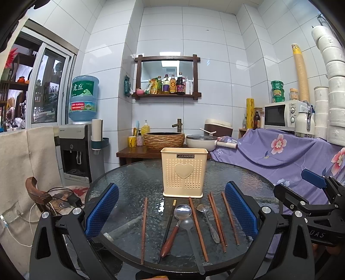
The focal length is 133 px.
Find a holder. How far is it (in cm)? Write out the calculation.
Pixel: (184, 172)
Endpoints: (162, 172), (204, 173)
Size in the image = √((204 − 162)² + (173 − 172)²) = 42 px
Actual size ≈ 13.1 cm
Depth = focal length × actual size / size in the image = 133 × 13.1 / 42 = 41.5 cm
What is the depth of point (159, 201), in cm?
39.3
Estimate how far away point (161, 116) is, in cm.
147.8
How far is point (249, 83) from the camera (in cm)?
139.2
